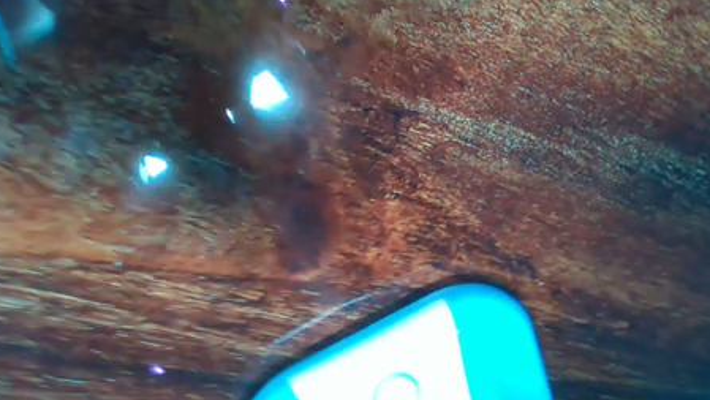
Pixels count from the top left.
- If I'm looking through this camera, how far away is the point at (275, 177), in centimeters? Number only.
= 32.3
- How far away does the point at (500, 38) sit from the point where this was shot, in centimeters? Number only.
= 33.2
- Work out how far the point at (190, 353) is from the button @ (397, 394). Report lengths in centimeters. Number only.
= 10.3
